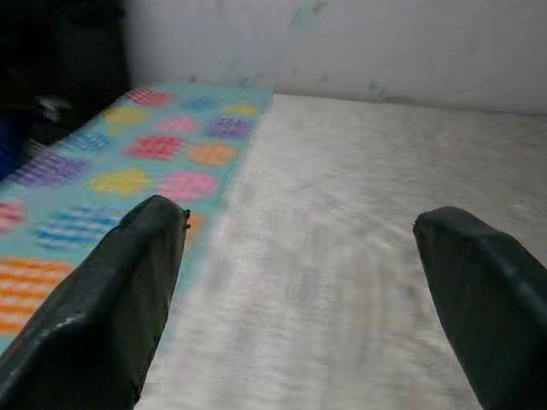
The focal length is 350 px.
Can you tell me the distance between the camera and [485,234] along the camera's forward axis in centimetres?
7.7

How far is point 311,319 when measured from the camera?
1.630 feet

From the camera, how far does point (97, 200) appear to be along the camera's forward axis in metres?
0.73

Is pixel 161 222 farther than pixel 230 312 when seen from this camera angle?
No

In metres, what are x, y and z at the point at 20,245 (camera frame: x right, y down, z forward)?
(-0.444, 0.076, 0.611)

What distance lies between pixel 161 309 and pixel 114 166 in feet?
2.78

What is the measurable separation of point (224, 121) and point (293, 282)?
687mm

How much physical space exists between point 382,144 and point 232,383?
0.79 meters

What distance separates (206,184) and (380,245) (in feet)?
1.31

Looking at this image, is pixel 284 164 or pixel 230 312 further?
pixel 284 164

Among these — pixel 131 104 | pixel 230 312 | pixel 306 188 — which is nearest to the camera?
pixel 230 312

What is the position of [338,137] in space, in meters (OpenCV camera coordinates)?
(0.190, -0.189, 1.032)

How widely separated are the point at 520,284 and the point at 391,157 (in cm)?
92.3

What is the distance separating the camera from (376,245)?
638 millimetres

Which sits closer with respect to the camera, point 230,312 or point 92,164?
point 230,312

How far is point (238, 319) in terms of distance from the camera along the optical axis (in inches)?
19.39

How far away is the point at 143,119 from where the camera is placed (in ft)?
3.54

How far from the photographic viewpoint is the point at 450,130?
1126 millimetres

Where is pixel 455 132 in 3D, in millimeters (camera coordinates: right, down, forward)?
(578, -221, 1114)

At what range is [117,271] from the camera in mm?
64

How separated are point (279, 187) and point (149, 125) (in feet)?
1.63

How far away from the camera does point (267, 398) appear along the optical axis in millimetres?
404

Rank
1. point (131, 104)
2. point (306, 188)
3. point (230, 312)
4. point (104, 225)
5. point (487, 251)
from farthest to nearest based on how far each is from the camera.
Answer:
point (131, 104) > point (306, 188) > point (104, 225) > point (230, 312) > point (487, 251)
